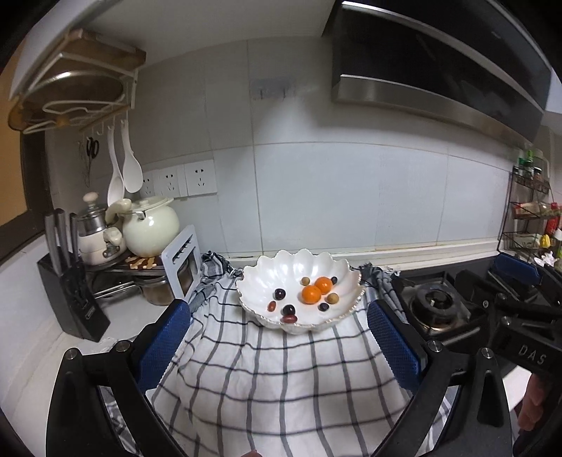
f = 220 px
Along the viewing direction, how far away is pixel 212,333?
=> about 16 in
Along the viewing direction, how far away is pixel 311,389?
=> about 12 in
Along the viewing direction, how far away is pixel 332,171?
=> about 21 in
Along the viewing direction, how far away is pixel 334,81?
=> about 15 in
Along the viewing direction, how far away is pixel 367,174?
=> about 21 in
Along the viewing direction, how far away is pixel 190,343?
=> about 15 in
